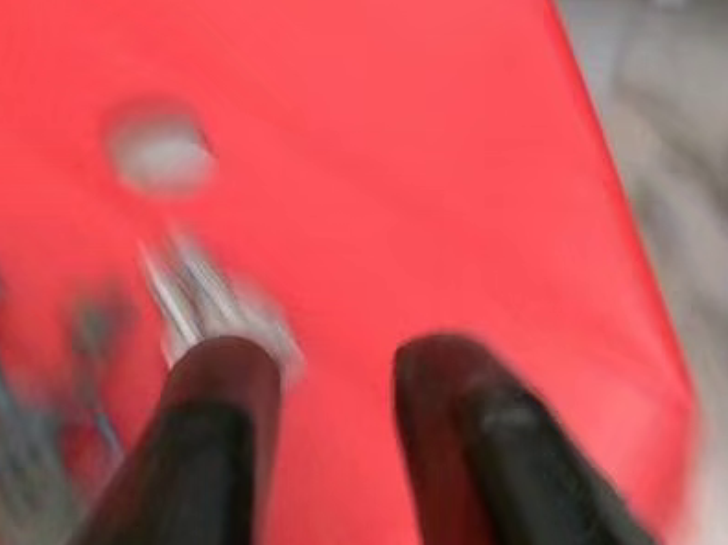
Between the point at (x=11, y=450) and the point at (x=463, y=175), the one lying at greater depth is the point at (x=463, y=175).
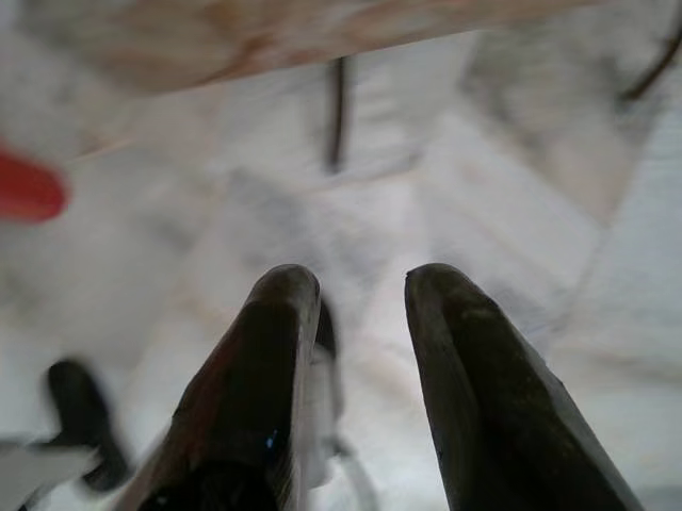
Between the point at (x=249, y=23) and the point at (x=327, y=177), the one lying at greater depth is the point at (x=327, y=177).
